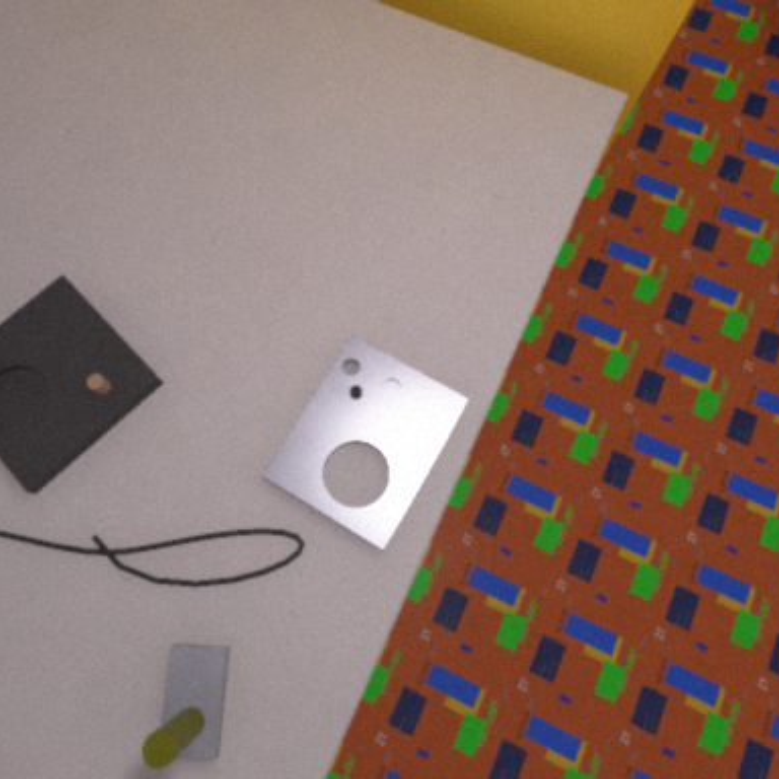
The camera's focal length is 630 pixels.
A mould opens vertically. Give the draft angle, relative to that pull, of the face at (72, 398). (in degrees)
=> 90°
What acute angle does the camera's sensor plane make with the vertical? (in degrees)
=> 73°
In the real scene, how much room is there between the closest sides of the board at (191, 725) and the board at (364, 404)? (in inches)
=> 4 inches
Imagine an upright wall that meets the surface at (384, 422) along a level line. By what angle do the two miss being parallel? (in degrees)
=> 90°
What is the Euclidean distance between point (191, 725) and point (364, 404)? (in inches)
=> 9 inches
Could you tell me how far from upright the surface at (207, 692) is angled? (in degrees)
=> 90°
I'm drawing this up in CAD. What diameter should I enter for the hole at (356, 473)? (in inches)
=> 2 inches
